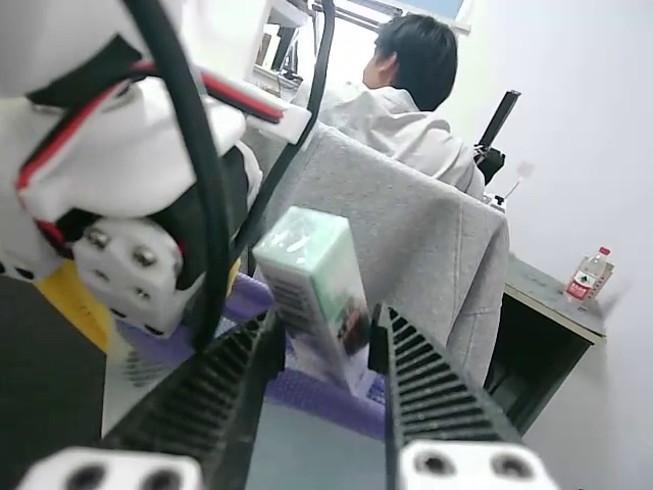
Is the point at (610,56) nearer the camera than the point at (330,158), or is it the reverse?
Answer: Looks like the point at (330,158).
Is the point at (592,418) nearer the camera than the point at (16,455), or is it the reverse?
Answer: Looks like the point at (16,455).
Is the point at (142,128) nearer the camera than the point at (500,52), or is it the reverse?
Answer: Looks like the point at (142,128).
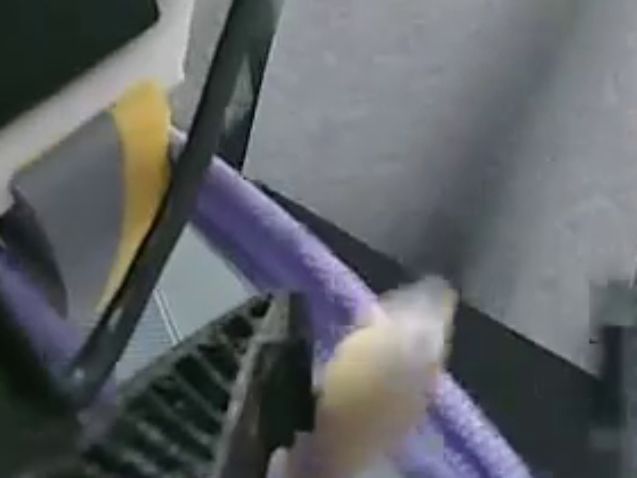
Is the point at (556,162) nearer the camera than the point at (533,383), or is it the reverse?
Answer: Looks like the point at (533,383).
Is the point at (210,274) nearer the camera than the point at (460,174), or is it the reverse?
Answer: Looks like the point at (210,274).
